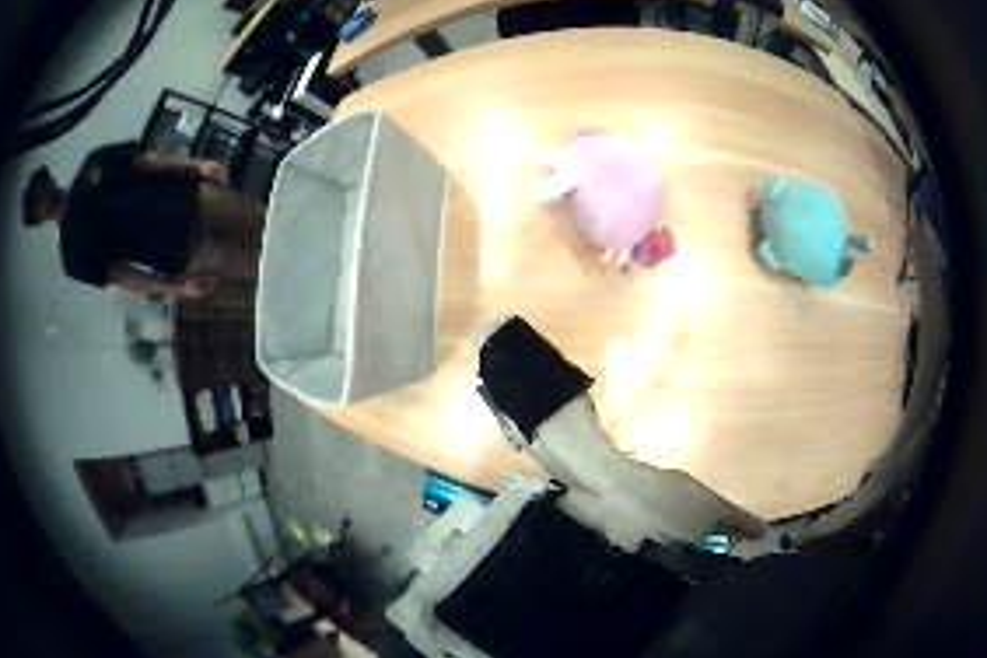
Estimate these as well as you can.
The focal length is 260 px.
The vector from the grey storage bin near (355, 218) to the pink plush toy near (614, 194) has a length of 42.9 cm.
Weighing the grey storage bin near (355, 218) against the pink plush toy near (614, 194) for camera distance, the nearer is the pink plush toy.
